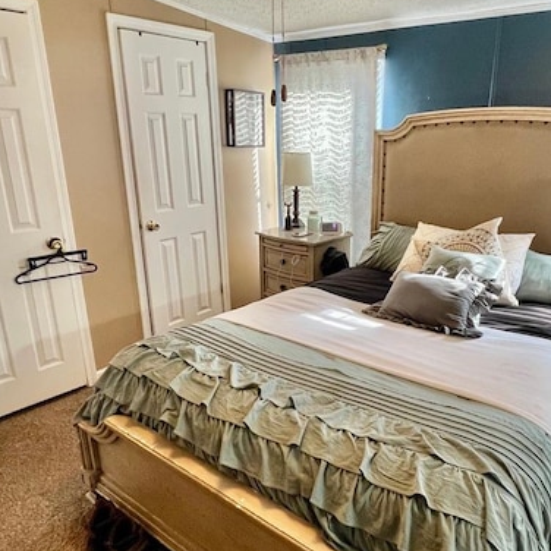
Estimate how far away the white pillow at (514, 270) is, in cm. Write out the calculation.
Edge pixels: (515, 233), (516, 305)
Actual size ≈ 38.5 cm
Size in the image = √((516 − 515)² + (305 − 233)²) = 72 px
Focal length ≈ 470 px
Depth = focal length × actual size / size in the image = 470 × 38.5 / 72 = 251.3 cm
